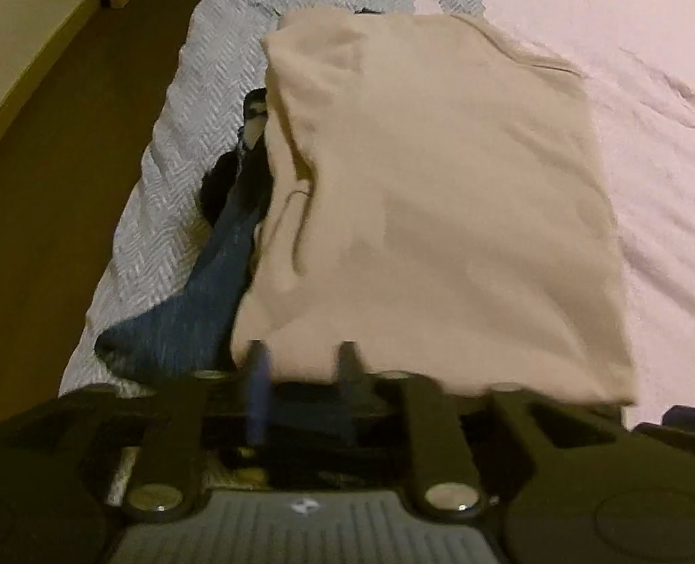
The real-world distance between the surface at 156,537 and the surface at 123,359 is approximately 16 cm.
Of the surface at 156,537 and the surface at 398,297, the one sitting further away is the surface at 398,297.
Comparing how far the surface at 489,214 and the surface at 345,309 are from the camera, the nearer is the surface at 345,309.
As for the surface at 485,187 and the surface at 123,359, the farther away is the surface at 485,187.
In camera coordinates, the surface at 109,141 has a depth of 118 cm.
